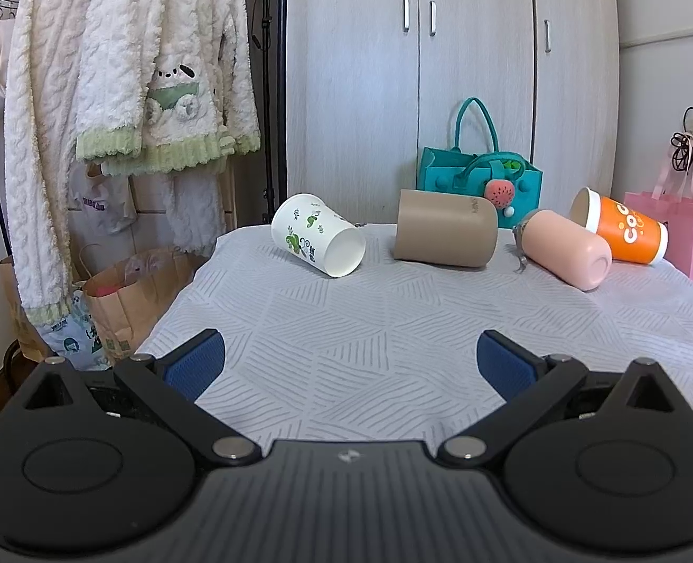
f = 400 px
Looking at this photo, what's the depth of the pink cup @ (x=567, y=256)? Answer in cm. 34.9 cm
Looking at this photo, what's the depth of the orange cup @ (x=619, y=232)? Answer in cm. 39.5 cm
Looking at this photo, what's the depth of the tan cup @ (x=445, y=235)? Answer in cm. 37.7 cm
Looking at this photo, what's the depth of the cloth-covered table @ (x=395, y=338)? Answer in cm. 28.6 cm
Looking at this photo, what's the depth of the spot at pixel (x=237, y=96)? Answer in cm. 83.4 cm
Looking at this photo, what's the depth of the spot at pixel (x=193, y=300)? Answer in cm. 32.0 cm
